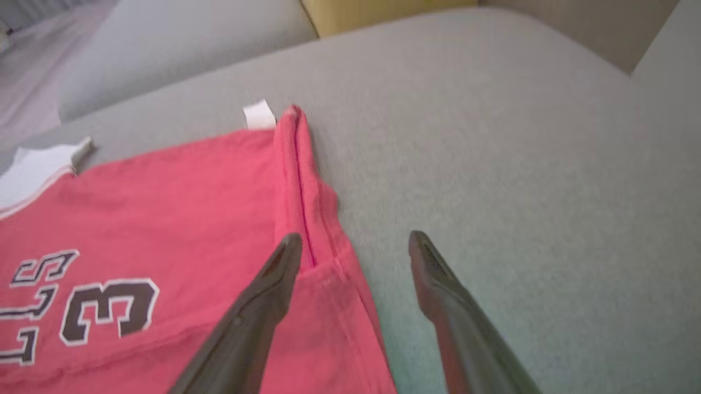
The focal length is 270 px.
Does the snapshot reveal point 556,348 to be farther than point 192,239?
No

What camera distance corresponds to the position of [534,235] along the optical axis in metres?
0.175

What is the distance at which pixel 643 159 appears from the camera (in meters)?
0.191

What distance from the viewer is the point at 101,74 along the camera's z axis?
490 millimetres

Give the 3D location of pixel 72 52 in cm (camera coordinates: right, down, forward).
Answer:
(-181.8, -108.3, 163.9)

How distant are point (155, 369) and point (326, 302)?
0.119 metres

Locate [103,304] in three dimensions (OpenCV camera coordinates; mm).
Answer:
(-178, 62, 187)

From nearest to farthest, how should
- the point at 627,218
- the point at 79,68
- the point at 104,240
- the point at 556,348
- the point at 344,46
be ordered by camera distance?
the point at 556,348 < the point at 627,218 < the point at 104,240 < the point at 344,46 < the point at 79,68

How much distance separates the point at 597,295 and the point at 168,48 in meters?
0.701

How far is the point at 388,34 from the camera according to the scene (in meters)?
0.342

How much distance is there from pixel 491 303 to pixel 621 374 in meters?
0.069

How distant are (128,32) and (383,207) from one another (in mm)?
706

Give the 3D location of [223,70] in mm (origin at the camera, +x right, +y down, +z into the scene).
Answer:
(-166, -193, 346)

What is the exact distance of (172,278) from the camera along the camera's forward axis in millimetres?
190

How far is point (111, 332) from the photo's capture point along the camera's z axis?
179 mm

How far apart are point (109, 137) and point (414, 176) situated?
1.114ft

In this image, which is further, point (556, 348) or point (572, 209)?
point (572, 209)

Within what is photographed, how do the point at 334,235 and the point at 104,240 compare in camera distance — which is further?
the point at 104,240

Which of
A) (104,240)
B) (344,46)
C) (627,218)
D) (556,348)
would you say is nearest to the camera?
(556,348)

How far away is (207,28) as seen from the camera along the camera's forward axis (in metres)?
0.504

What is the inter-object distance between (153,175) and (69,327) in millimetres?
132

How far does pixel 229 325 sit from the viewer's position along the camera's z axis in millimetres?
69

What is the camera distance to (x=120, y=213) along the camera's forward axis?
0.224 meters
